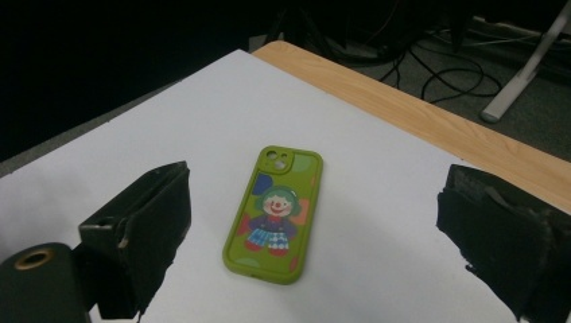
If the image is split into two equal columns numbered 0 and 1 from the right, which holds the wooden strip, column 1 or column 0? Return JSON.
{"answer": "column 0"}
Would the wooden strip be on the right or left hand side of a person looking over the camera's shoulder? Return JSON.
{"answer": "right"}
